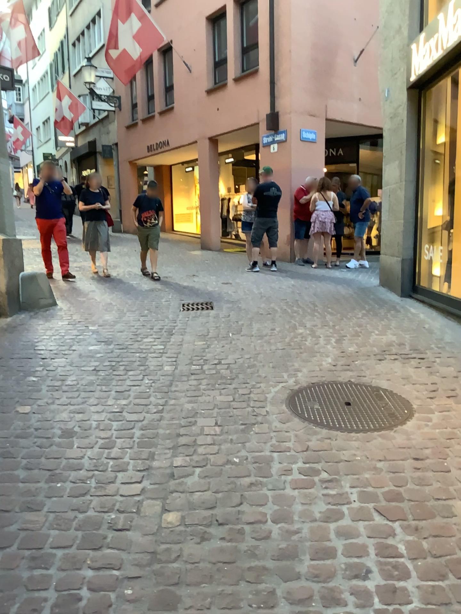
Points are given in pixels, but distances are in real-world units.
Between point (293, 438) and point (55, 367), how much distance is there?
194 centimetres

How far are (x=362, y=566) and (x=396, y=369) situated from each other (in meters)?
1.98

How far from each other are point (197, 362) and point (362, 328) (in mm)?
1608

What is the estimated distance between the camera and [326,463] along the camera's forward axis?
2311mm

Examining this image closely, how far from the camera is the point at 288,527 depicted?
1.87m

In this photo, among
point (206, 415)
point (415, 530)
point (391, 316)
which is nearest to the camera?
point (415, 530)

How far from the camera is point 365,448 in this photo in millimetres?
2428

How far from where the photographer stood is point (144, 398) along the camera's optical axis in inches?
123

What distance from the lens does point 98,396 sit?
3.15 m

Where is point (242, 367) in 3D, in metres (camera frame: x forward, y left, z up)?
(3.63, -0.09, -0.48)

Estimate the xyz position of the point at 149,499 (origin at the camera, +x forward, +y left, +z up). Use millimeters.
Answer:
(2094, 331, -816)

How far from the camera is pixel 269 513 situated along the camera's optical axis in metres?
1.96

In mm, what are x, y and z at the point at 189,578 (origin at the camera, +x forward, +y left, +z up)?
(1661, 130, -905)

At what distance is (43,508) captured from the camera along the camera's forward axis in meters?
2.04

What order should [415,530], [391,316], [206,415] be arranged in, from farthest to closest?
[391,316]
[206,415]
[415,530]

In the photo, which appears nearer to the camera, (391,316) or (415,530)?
(415,530)

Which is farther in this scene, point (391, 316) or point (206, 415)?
point (391, 316)

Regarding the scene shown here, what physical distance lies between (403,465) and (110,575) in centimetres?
131

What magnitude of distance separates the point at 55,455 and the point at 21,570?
2.50ft

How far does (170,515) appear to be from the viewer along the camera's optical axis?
1978mm

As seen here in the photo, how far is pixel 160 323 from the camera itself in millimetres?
4805

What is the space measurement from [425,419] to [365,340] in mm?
1484
